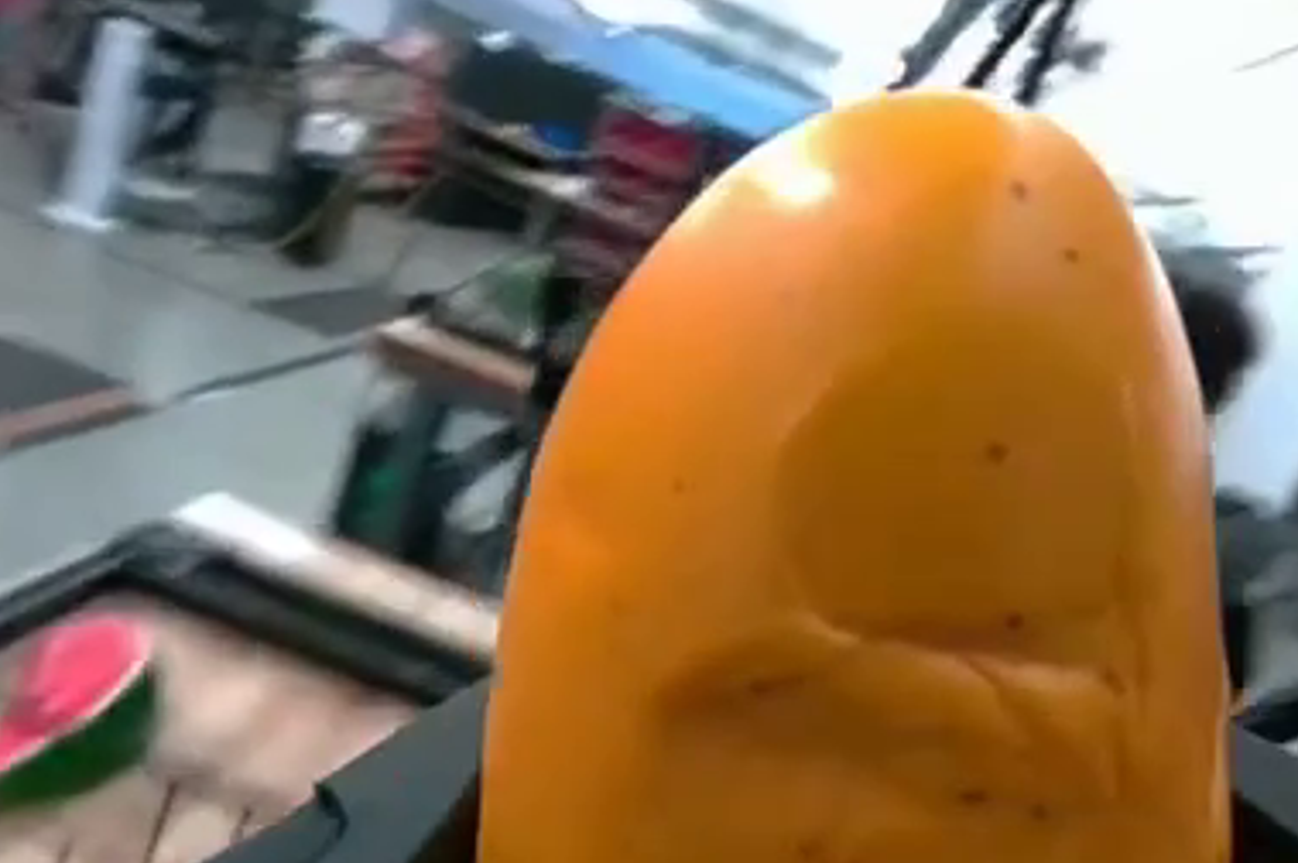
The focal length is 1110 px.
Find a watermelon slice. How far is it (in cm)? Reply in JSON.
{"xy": [63, 744], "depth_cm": 49.6}
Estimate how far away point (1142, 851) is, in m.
0.07
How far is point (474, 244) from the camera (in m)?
5.51
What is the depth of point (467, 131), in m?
5.37
